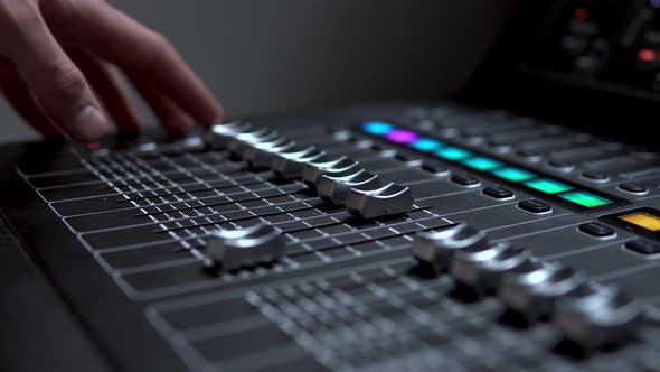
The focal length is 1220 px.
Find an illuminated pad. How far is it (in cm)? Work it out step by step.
Location: (585, 200)
Endpoints: (559, 195), (611, 203)
Size in pixels = √((611 - 559)² + (203 - 195)²) = 53 px
Real size ≈ 1.8 cm
Depth = focal length · real size / size in pixels = 1220 · 1.8 / 53 = 41.4 cm
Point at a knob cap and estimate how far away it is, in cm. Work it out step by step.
Location: (597, 316)
Endpoints: (554, 317), (642, 315)
Size in pixels = √((642 - 554)² + (317 - 315)²) = 88 px
Real size ≈ 2.2 cm
Depth = focal length · real size / size in pixels = 1220 · 2.2 / 88 = 30.5 cm
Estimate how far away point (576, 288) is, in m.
0.322
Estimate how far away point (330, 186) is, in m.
0.405
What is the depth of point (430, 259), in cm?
34.7
